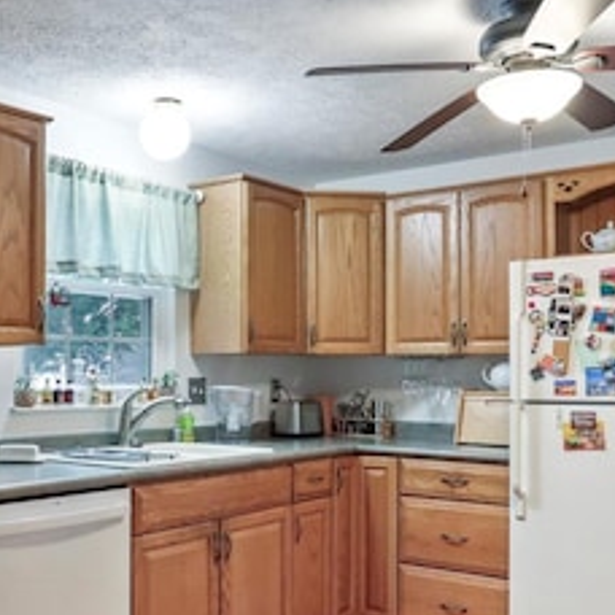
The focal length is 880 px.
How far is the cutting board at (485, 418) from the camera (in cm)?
397.8
